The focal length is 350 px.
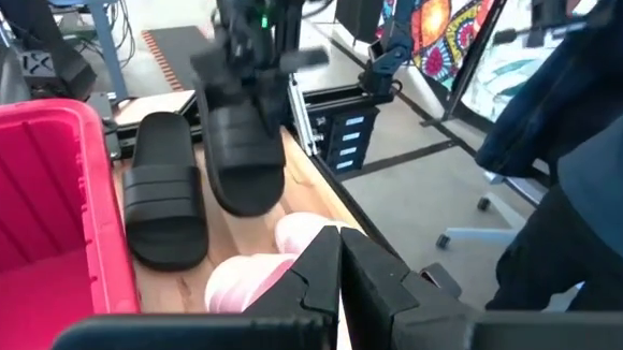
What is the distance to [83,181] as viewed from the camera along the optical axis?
274mm

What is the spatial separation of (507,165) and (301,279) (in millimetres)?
1226

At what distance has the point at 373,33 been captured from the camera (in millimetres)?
3049

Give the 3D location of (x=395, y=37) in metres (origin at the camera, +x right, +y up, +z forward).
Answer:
(0.160, 0.261, 0.662)

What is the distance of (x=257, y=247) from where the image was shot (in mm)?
482

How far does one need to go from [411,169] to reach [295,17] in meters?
1.690

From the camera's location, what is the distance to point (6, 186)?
34.9cm

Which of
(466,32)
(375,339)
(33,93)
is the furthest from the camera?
(466,32)

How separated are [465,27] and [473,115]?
535 mm

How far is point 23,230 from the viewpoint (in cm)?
38.4

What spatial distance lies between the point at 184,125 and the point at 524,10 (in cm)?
190.8

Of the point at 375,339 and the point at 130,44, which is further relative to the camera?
the point at 130,44

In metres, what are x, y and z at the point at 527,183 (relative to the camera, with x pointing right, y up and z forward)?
(0.727, -0.027, 1.156)

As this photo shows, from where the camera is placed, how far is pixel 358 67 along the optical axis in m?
2.827

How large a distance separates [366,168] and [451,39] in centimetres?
107.6

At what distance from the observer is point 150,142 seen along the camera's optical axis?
53.7 cm

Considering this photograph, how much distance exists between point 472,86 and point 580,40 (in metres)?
1.391

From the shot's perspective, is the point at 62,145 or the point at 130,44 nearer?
the point at 62,145

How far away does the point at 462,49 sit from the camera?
214.4 centimetres

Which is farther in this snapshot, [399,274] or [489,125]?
[489,125]

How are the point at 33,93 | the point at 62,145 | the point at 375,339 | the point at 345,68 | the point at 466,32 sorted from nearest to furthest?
the point at 375,339 → the point at 62,145 → the point at 33,93 → the point at 466,32 → the point at 345,68

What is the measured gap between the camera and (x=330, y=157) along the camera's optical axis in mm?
813

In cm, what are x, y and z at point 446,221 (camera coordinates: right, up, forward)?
(66.1, -23.0, 169.5)
